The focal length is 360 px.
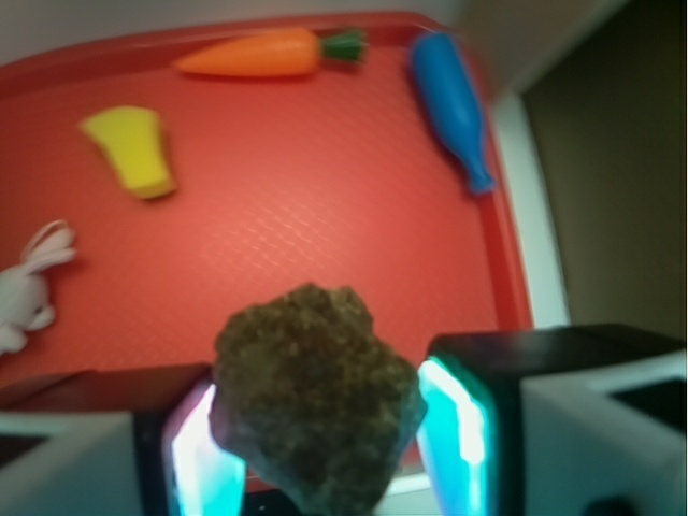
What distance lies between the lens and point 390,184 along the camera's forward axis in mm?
251

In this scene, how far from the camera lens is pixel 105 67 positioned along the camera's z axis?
233 millimetres

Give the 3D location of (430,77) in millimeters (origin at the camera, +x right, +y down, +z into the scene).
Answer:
(73, -131, 245)

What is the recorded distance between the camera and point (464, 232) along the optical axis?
10.11 inches

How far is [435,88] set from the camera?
244mm

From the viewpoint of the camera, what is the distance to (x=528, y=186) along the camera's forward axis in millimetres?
266

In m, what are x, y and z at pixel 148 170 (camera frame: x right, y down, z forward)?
(-0.115, -0.060, 0.224)

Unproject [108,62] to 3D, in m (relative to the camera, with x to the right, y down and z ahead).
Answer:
(-0.152, -0.139, 0.231)

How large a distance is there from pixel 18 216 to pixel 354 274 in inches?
9.20

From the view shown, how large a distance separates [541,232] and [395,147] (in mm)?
130

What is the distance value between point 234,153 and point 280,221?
0.187ft

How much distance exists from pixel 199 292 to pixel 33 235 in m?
0.119

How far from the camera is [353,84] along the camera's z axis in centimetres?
25.6

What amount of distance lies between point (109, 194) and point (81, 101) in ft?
0.236

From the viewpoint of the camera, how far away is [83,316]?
22.5 cm

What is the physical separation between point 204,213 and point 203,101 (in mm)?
80

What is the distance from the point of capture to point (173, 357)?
0.757ft

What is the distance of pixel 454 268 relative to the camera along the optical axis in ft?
0.831
